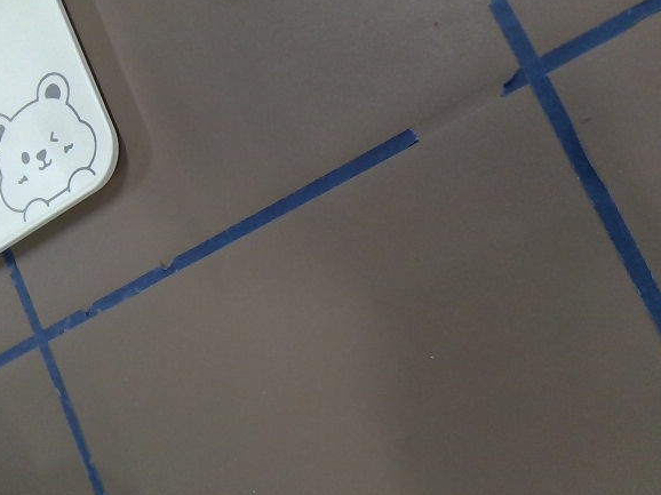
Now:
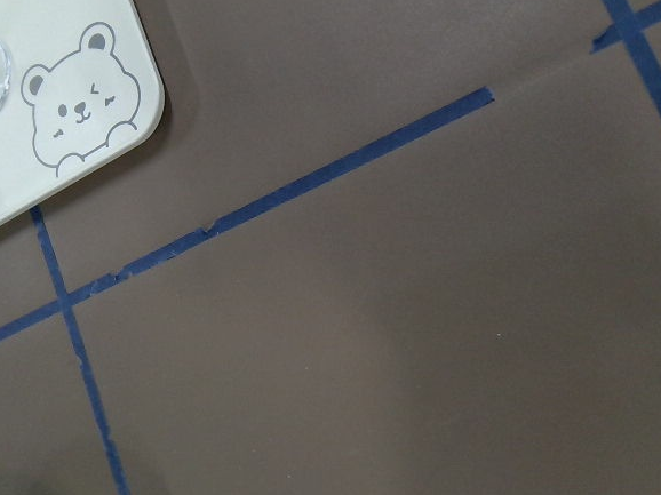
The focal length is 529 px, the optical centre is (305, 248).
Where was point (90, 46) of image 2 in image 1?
[47, 95]
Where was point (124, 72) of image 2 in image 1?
[79, 120]
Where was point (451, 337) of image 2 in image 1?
[391, 360]
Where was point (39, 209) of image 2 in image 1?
[10, 252]
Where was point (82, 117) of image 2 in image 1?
[44, 163]
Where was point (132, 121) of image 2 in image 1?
[90, 167]
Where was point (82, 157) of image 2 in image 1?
[47, 201]
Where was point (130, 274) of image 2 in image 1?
[99, 311]
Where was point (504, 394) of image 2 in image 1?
[440, 410]
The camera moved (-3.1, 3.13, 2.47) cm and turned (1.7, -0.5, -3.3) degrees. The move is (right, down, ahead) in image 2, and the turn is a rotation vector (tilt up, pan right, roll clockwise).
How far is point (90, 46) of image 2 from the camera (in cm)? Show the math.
In image 1: (47, 95)
Lens distortion: small
With the camera's turn undone = (47, 95) rotated by (-1.7, 0.5, 3.3) degrees = (63, 98)
Parallax in y = 98 - 46 = 52 px
Pixels from centre = 98 - 248 = -150 px
Depth = (focal length * move down - pixels from centre * move ahead) / parallax = (529 * 3.13 - (-150) * 2.47) / 52 = (1655.77 - (-370.5)) / 52 = 2026.27 / 52 = 39.0 cm
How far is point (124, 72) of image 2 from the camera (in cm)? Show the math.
In image 1: (79, 120)
Lens distortion: small
With the camera's turn undone = (79, 120) rotated by (-1.7, 0.5, 3.3) degrees = (93, 124)
Parallax in y = 124 - 72 = 52 px
Pixels from centre = 124 - 248 = -124 px
Depth = (focal length * move down - pixels from centre * move ahead) / parallax = (529 * 3.13 - (-124) * 2.47) / 52 = (1655.77 - (-306.28)) / 52 = 1962.05 / 52 = 37.7 cm
